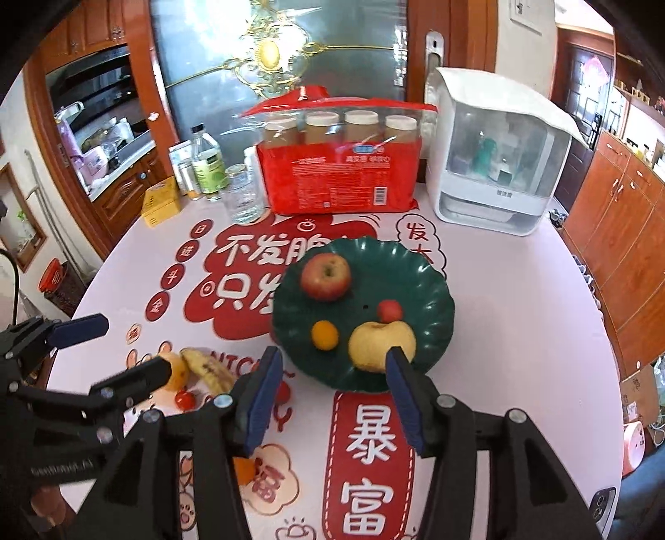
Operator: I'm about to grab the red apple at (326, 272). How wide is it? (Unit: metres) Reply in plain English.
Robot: Something like 0.06m.
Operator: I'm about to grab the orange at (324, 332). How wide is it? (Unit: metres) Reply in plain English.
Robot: Something like 0.03m.
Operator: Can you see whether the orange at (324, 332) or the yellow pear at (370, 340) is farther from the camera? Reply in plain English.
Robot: I think the orange.
